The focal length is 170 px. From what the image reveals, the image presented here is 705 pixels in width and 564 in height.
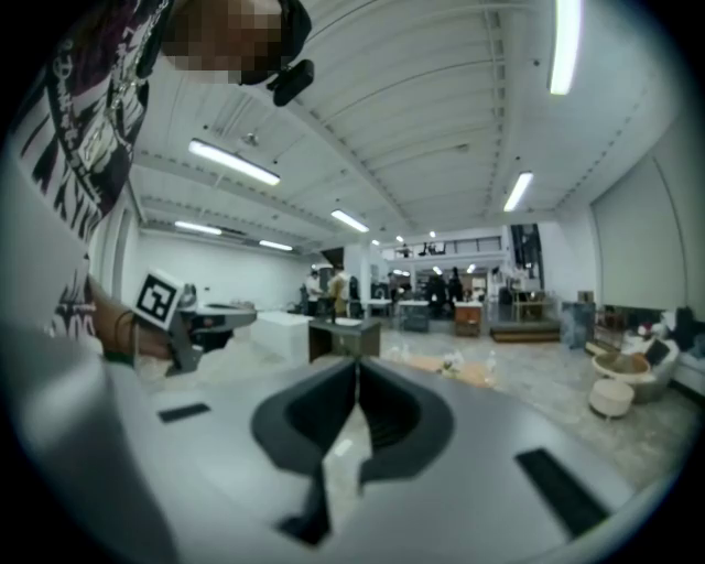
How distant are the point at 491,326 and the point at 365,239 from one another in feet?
13.86

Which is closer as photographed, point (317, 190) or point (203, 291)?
point (317, 190)

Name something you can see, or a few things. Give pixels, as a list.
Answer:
- coffee table [468,372]

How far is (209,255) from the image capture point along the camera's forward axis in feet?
14.06

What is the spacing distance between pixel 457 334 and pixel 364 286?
2.91 meters

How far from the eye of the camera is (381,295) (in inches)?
191.84

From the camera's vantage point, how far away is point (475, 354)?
7.714 ft

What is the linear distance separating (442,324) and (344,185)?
3.91 m

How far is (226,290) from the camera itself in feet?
15.27

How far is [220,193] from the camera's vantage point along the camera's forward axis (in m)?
2.44

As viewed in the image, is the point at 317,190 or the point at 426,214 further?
the point at 426,214

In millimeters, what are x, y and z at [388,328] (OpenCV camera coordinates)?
(902, 1465, 4573)

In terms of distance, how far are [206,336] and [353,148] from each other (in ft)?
7.71

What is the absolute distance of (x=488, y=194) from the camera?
2.49m

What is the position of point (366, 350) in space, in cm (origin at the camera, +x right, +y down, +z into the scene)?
(10.0, 77.0, 165.3)

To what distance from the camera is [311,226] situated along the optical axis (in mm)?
4532

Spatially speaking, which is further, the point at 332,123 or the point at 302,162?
the point at 302,162

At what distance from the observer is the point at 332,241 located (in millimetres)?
5626
